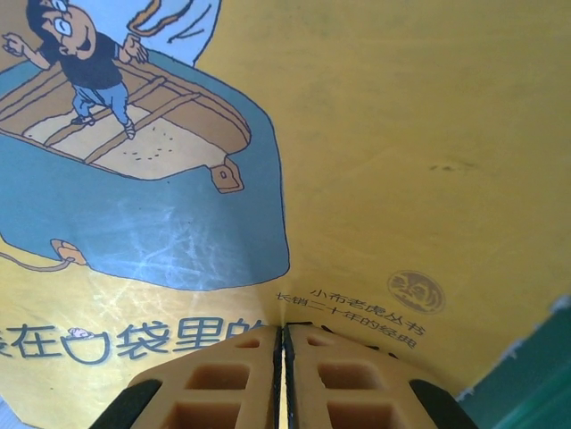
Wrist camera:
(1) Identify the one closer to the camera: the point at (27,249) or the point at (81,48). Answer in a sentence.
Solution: For the point at (27,249) versus the point at (81,48), closer to the camera is the point at (81,48).
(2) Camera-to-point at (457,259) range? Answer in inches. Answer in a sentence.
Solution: The z-distance from the camera to the point at (457,259) is 2.9 in.
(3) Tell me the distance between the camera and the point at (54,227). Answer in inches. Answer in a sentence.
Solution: The z-distance from the camera to the point at (54,227) is 3.5 in.
